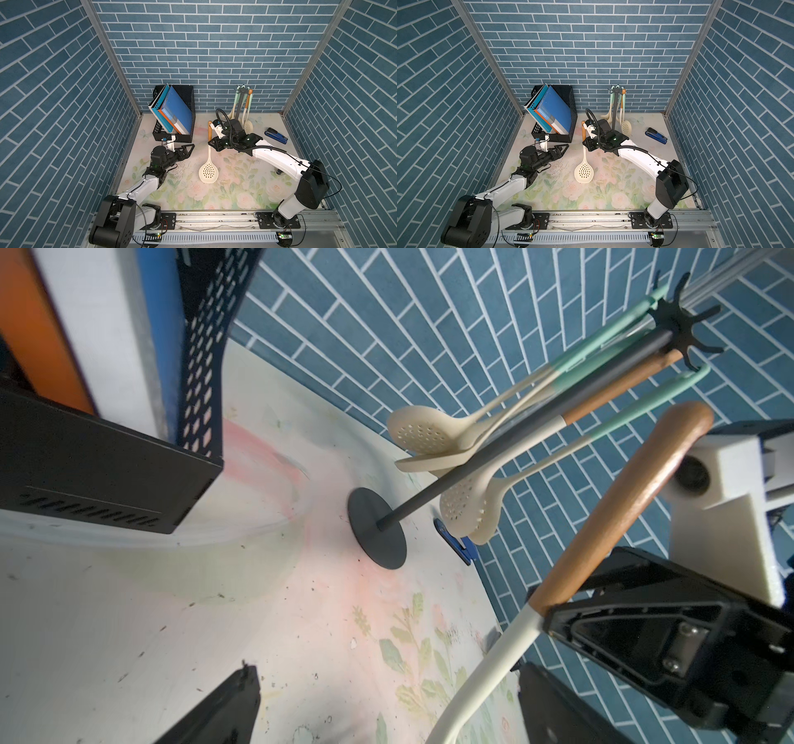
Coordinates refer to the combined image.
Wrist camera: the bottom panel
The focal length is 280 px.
What forward distance along the tool axis separates the fingertips from the rack at (387,548)? Tell me briefly. Still 12.3 in.
